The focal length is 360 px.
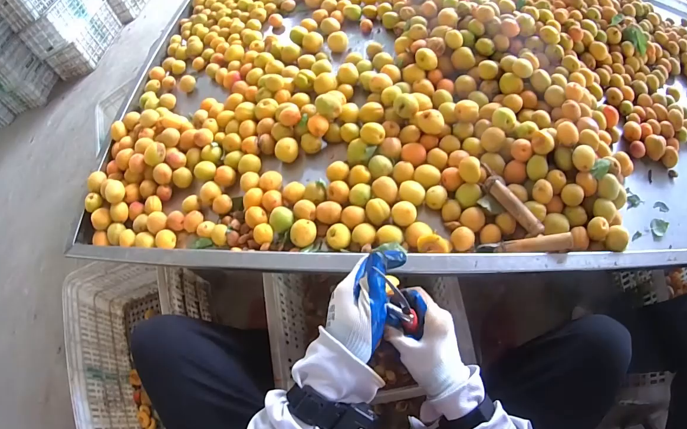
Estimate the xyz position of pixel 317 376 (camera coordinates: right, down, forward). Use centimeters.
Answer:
(-2.6, 16.8, 34.9)

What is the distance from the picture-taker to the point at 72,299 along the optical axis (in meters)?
0.744

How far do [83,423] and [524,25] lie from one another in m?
1.313

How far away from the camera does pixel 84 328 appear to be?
74.4 cm

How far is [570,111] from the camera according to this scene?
0.516 m

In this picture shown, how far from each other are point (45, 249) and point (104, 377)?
770 millimetres

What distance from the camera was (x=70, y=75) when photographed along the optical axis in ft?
5.405

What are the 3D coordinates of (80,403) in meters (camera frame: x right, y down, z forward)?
(-0.622, 0.450, 0.605)

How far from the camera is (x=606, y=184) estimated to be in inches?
17.86

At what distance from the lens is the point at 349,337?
35.4 cm

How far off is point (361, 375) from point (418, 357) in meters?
0.066

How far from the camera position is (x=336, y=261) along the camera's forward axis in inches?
19.97

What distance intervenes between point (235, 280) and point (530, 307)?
79.2cm

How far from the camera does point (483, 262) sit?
0.455 m

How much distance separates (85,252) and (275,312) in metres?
0.398

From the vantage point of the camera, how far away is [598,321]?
1.229 feet

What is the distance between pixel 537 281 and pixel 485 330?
0.639 feet

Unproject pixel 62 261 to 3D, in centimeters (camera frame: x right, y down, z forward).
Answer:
(-109.1, 17.4, 108.7)
